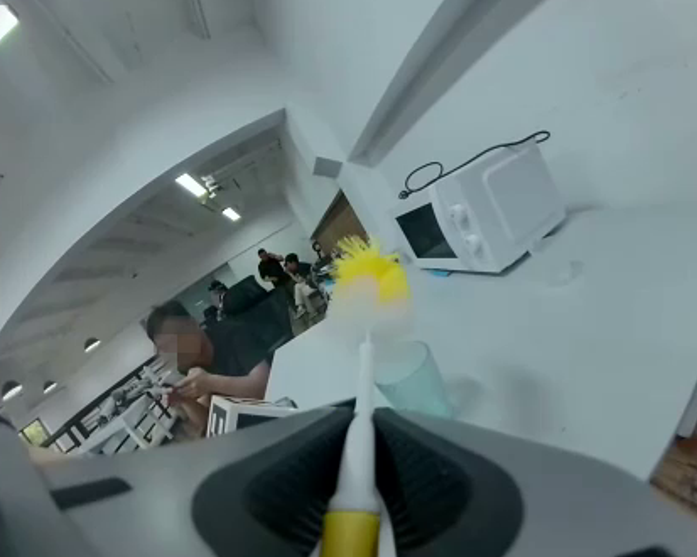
Question: Estimate the extra distance from the camera to pixel (292, 380) compared with the cup @ (414, 375). Measure in inches.
Answer: 15.3 inches

Question: Estimate the extra distance from the camera to pixel (363, 196) compared with pixel (426, 338). Measure in inches.
Answer: 56.5 inches

Question: Estimate the extra distance from the camera to pixel (316, 171) compared with pixel (419, 97). Measure in inches.
Answer: 42.2 inches

Question: Estimate the extra distance from the camera to pixel (280, 135) compared with pixel (586, 378). Measure in inches.
Answer: 135.6 inches

Question: If you stretched a string from the cup @ (414, 375) straight to pixel (316, 171), how long would it be? Measure in inches.
Answer: 84.6 inches

Question: Distance between pixel (426, 338) and pixel (292, 380) please
Measure in inches.
Answer: 14.7 inches

